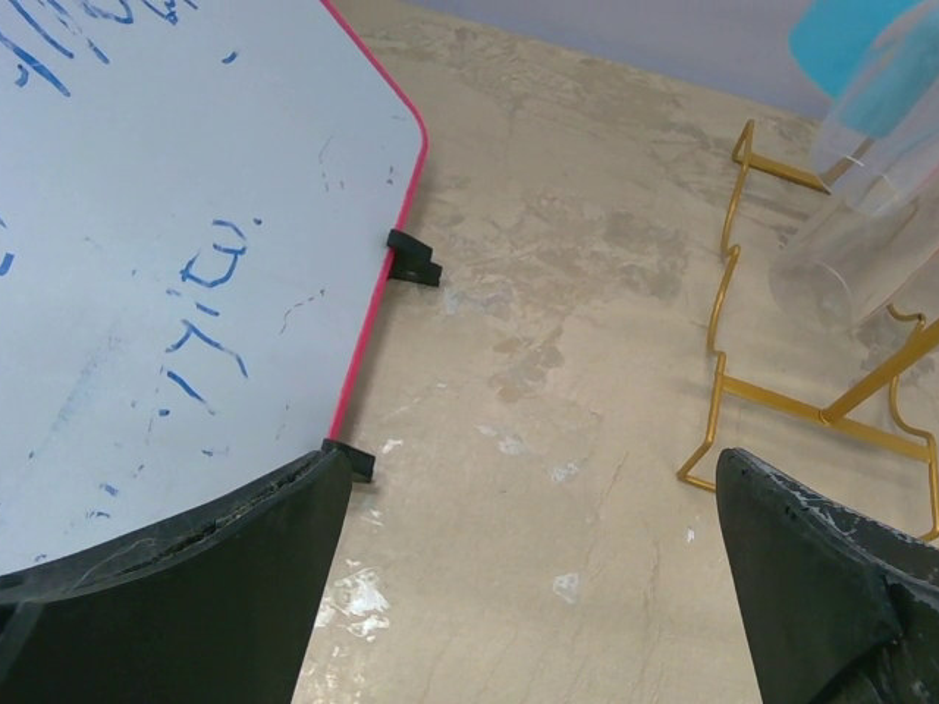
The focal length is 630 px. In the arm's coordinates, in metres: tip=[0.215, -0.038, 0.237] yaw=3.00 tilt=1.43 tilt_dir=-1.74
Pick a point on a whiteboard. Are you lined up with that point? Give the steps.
Whiteboard: at (179, 143)
Going straight down, the gripper lands at: (466, 641)
Offset right in the picture ≈ -0.162 m
Offset up in the picture ≈ 0.189 m
Picture right, in the arm's axes = (cos(yaw), sin(yaw)) = (cos(3.00), sin(3.00)) = (-0.990, 0.141)
Picture up, in the arm's axes = (-sin(yaw), cos(yaw)) = (-0.141, -0.990)
Move = offset right × picture right + offset up × picture up = -0.162 × (-0.990, 0.141) + 0.189 × (-0.141, -0.990) = (0.134, -0.210) m
Goal = tip + move = (0.215, -0.038) + (0.134, -0.210) = (0.349, -0.248) m
Distance to move = √(0.134² + (-0.210)²) = 0.249 m
Lined up (within 0.02 m)? 0.249 ≥ 0.02, so no
